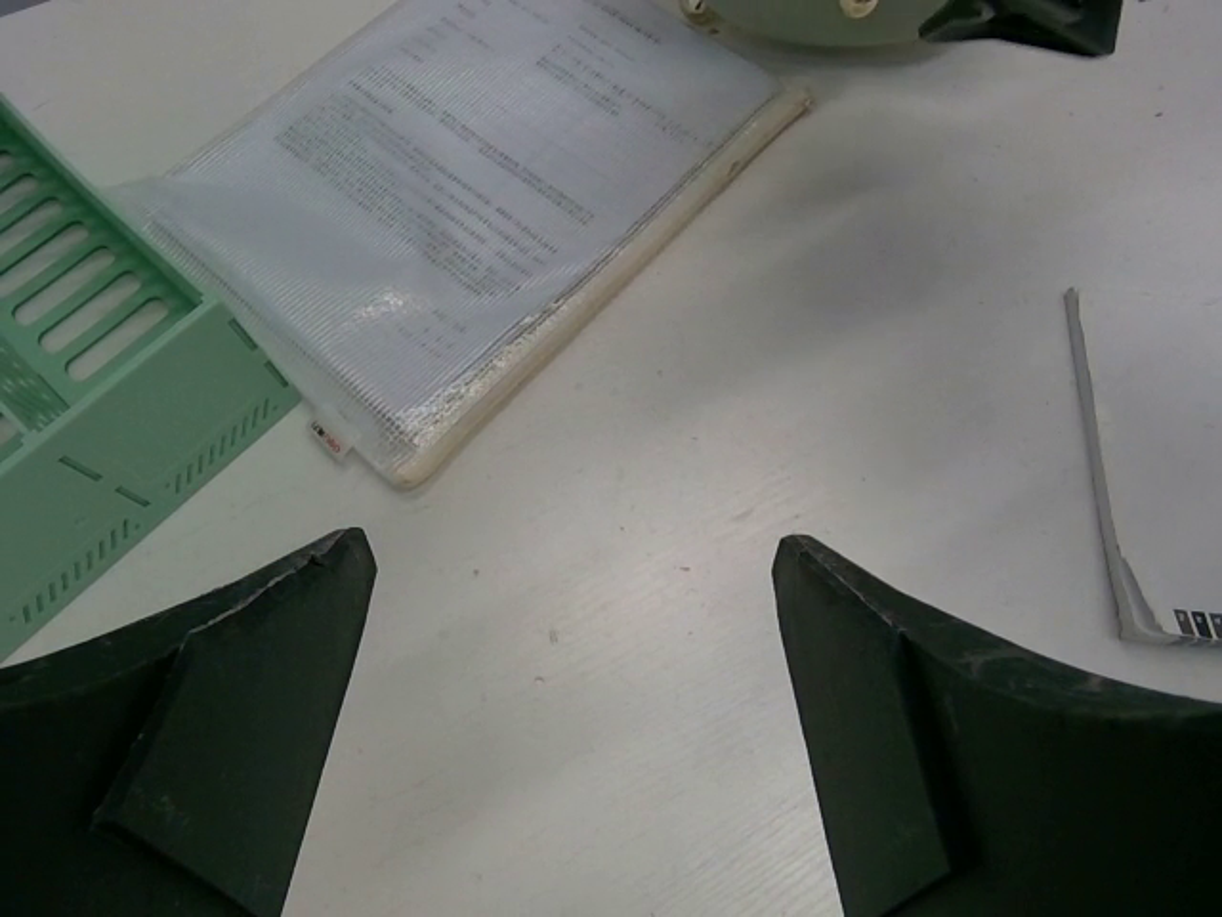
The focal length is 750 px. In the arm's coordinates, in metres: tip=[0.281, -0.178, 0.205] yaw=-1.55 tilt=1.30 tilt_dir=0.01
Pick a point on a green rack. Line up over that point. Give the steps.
Green rack: at (138, 386)
Where the gripper would land: (575, 680)
Gap right in the picture ≈ -0.168 m
Gap up in the picture ≈ 0.096 m
Picture right, in the arm's axes = (cos(yaw), sin(yaw)) = (cos(-1.55), sin(-1.55)) = (0.021, -1.000)
Picture up, in the arm's axes = (-sin(yaw), cos(yaw)) = (1.000, 0.021)
Move = gap right × picture right + gap up × picture up = -0.168 × (0.021, -1.000) + 0.096 × (1.000, 0.021) = (0.092, 0.170) m
Target = tip + move = (0.281, -0.178) + (0.092, 0.170) = (0.373, -0.008) m
Length of the move = √(0.092² + 0.170²) = 0.193 m
Lined up before the move (within 0.02 m)? 0.193 ≥ 0.02, so no
